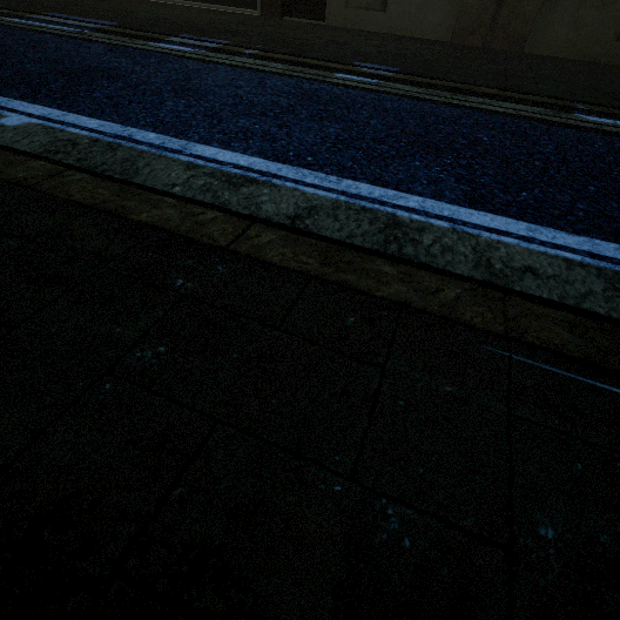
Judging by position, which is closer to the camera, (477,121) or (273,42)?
(477,121)

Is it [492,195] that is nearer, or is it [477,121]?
[492,195]

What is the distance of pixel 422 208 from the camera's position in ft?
7.46

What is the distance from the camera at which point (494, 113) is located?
4.14 metres

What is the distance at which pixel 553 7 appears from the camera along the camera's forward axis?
7.59 m

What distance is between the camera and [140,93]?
359 cm

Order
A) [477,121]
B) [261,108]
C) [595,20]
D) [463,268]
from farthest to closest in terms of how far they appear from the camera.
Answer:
[595,20]
[477,121]
[261,108]
[463,268]

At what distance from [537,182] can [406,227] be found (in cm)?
137

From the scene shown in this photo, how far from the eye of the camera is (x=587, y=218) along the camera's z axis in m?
2.36

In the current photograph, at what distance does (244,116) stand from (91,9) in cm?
760

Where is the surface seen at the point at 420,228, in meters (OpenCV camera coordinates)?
(0.62, -0.46, 2.09)

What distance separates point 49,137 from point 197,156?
1.08m

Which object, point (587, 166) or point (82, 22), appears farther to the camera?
point (82, 22)

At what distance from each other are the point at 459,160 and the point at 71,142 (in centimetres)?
288

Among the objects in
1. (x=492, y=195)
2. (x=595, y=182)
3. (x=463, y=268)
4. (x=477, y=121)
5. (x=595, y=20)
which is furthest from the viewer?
(x=595, y=20)

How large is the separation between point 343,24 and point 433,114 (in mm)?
7205

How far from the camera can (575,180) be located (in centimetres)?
284

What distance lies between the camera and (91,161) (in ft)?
7.94

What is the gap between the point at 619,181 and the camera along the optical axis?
289 centimetres

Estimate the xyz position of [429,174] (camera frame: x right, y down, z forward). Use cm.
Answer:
(85, -99, 268)

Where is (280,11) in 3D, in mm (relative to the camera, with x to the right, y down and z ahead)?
(-781, -7697, 9354)

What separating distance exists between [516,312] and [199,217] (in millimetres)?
1560

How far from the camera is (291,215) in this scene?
6.95 feet
